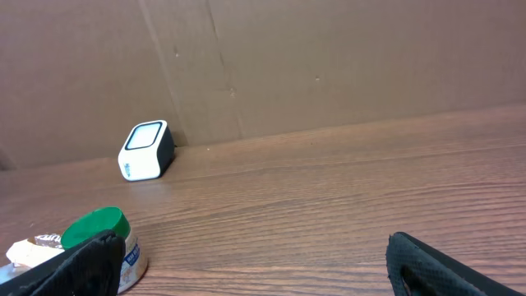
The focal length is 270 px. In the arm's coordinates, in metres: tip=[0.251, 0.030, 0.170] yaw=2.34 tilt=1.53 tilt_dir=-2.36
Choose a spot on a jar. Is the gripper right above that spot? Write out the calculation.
Jar: at (107, 218)
Spot straight below the gripper: below the picture
Gap right in the picture ~ -0.206 m
Gap up in the picture ~ 0.169 m
Picture right, in the arm's axes = (cos(yaw), sin(yaw)) = (cos(2.34), sin(2.34)) = (-0.696, 0.718)
Picture up, in the arm's axes = (-sin(yaw), cos(yaw)) = (-0.718, -0.696)
Move = gap right * picture right + gap up * picture up = -0.206 * (-0.696, 0.718) + 0.169 * (-0.718, -0.696) = (0.022, -0.266) m
New position = tip + move = (0.251, 0.030) + (0.022, -0.266) = (0.273, -0.236) m
Distance to move = sqrt(0.022**2 + (-0.266)**2) = 0.267 m
Lined up (within 0.02 m)? 0.267 >= 0.02, so no
